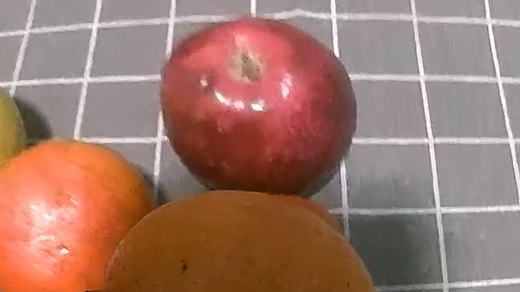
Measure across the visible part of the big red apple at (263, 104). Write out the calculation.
True size ≈ 6.9 cm
Opposite edges: (160, 96), (355, 113)
Size in pixels = √((355 - 160)² + (113 - 96)²) = 196 px
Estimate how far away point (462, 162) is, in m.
0.200
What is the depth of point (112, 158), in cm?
16.4
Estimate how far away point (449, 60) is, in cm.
21.5
